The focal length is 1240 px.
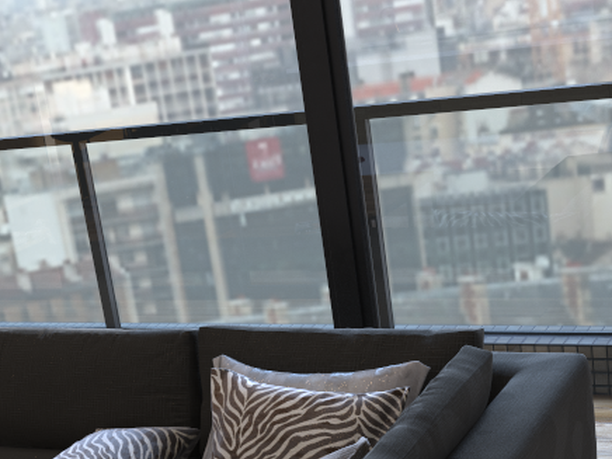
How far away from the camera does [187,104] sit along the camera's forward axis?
3.77 m

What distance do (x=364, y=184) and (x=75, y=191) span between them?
1.01 m

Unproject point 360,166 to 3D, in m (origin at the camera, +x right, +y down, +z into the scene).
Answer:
(0.15, -0.18, 3.59)

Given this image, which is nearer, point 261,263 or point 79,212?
point 261,263

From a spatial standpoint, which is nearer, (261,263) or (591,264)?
(591,264)

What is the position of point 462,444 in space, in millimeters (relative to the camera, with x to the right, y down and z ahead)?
(332, 455, 2646)

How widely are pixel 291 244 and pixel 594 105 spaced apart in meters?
0.97

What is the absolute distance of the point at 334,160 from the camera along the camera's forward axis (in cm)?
358

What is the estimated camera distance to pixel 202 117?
376cm

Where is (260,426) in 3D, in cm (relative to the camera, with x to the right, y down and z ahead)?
(-10, 45, 284)

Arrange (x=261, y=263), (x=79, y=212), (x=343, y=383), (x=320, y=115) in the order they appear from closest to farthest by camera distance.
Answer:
(x=343, y=383), (x=320, y=115), (x=261, y=263), (x=79, y=212)

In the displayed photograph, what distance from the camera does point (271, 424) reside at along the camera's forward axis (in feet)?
9.28

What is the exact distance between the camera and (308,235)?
3713 mm

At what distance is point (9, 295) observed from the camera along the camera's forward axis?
4.27 meters

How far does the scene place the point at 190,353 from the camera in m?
3.34

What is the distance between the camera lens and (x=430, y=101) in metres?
3.45

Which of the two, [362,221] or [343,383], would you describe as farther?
[362,221]

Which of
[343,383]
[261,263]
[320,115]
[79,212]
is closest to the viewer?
[343,383]

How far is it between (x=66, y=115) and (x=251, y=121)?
664 millimetres

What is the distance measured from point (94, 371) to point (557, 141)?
1.39 meters

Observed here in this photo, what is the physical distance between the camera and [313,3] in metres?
3.48

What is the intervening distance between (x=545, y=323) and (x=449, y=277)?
0.29 meters

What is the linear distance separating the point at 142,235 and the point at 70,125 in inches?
16.4
